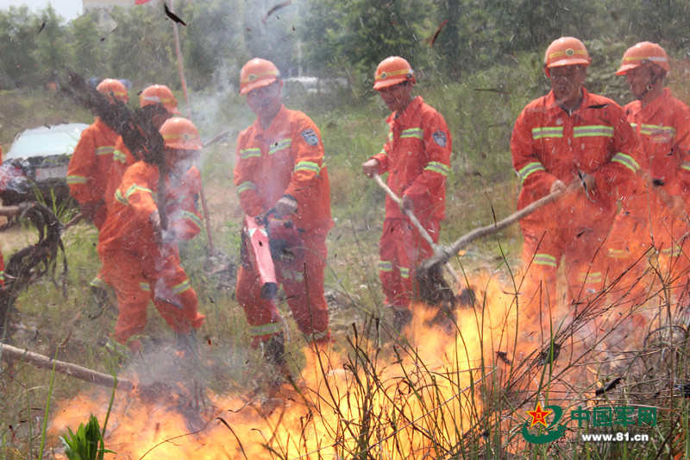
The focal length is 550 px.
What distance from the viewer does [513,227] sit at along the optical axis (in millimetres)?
5828

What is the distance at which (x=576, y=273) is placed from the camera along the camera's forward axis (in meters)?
4.11

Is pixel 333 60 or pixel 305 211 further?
pixel 333 60

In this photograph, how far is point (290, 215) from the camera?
414 centimetres

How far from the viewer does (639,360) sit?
2514 millimetres

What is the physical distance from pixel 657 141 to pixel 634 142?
0.92 meters

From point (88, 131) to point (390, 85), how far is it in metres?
2.55

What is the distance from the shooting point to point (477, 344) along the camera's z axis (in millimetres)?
3299

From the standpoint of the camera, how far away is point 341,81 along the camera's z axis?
6.73 meters

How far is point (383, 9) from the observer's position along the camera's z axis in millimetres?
5980

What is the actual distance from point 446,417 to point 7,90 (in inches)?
186

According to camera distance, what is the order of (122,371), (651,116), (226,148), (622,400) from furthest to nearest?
(226,148) > (651,116) > (122,371) > (622,400)

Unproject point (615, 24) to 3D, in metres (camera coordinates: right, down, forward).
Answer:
(4.07, -3.09, 8.28)

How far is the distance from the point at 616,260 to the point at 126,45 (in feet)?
15.3

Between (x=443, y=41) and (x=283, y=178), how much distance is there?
4.59 metres

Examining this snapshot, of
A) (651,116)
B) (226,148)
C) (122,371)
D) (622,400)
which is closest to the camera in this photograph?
(622,400)

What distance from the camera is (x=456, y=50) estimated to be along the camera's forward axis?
807cm

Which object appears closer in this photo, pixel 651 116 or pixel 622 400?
pixel 622 400

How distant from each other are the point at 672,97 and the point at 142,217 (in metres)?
4.55

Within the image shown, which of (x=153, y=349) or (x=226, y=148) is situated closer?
(x=153, y=349)

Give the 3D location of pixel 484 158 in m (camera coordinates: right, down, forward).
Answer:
(1.85, -0.95, 7.31)

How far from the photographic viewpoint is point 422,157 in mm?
4645

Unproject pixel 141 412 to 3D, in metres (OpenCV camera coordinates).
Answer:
(-1.25, 1.12, 3.37)
